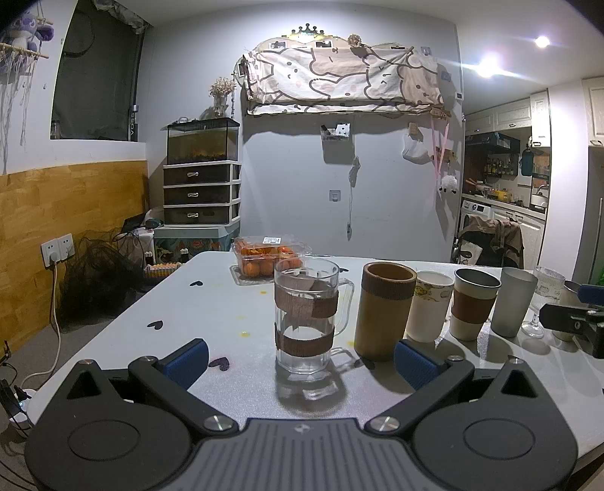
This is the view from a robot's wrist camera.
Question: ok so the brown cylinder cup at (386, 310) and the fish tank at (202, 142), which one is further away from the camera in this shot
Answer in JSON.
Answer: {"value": "fish tank"}

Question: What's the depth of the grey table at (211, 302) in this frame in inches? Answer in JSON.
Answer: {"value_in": 20.3}

